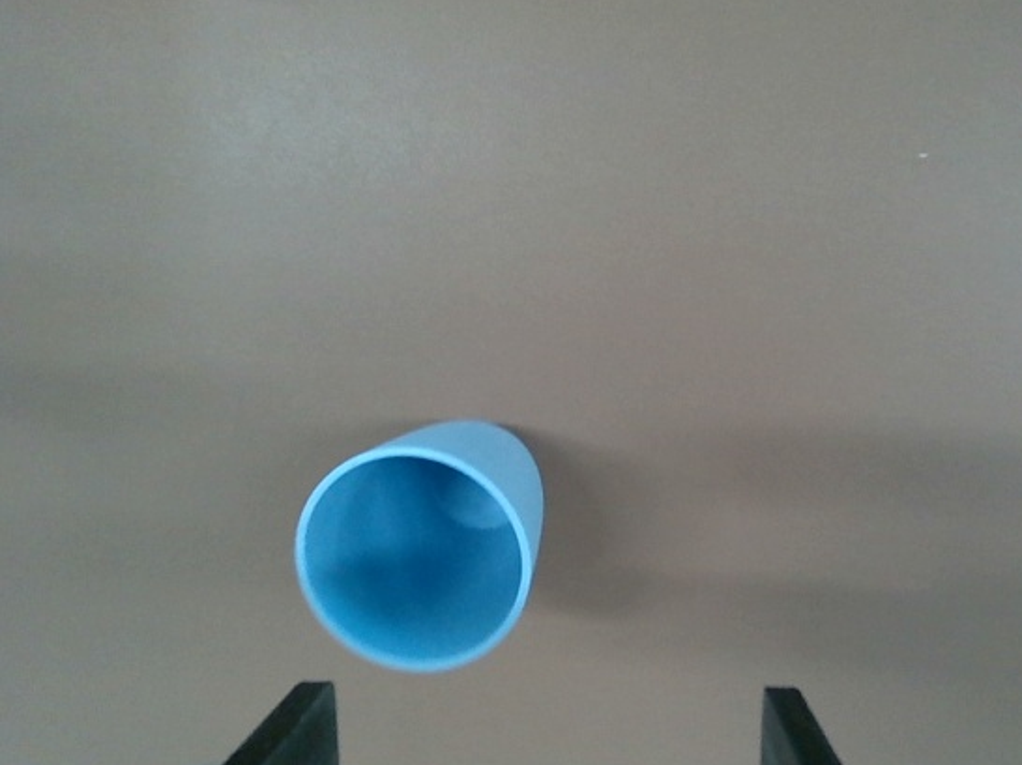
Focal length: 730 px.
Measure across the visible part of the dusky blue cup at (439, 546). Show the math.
Real size ≈ 7.8 cm
Endpoints: (296, 546), (538, 546)
Apparent size = 538 − 296 = 242 px
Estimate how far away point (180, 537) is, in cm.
35.4
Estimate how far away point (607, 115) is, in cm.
30.3
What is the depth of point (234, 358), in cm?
33.3
